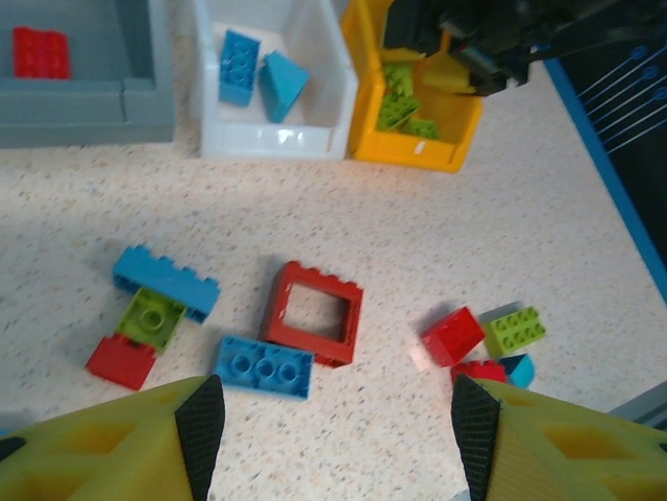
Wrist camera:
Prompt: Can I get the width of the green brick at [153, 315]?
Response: About 3.1 centimetres

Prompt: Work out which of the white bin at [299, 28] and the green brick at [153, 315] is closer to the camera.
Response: The green brick

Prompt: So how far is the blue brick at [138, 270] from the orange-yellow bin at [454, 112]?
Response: About 32.9 centimetres

